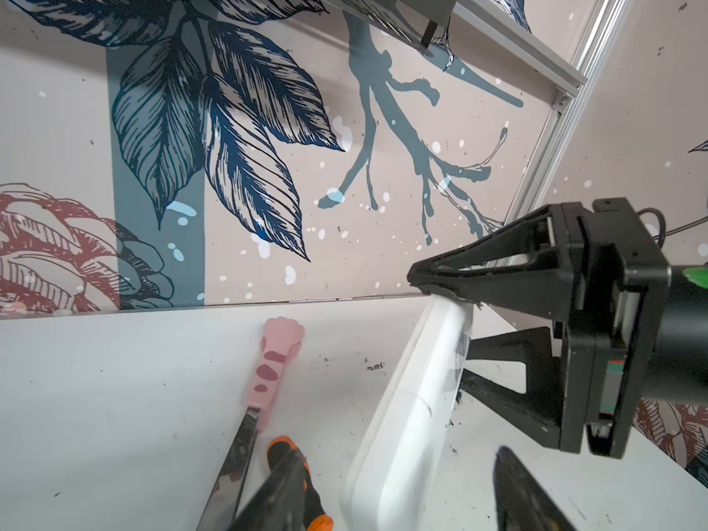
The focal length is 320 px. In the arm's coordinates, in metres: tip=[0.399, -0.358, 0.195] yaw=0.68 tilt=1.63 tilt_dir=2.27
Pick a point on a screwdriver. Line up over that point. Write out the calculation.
Screwdriver: at (318, 521)
Where the gripper would land: (394, 464)
Error right in the picture ≈ -0.007 m
Error up in the picture ≈ 0.077 m (measured in the arm's xy plane; from this camera angle, the point appears below the landing spot)
Picture right, in the arm's axes = (cos(yaw), sin(yaw)) = (cos(0.68), sin(0.68)) = (0.778, 0.629)
Picture up, in the arm's axes = (-sin(yaw), cos(yaw)) = (-0.629, 0.778)
Move = error right * picture right + error up * picture up = -0.007 * (0.778, 0.629) + 0.077 * (-0.629, 0.778) = (-0.054, 0.056) m
Goal = tip + move = (0.399, -0.358) + (-0.054, 0.056) = (0.345, -0.302) m
Length of the move = sqrt((-0.054)^2 + 0.056^2) = 0.078 m
Already lined up (within 0.02 m)? 0.078 >= 0.02, so no
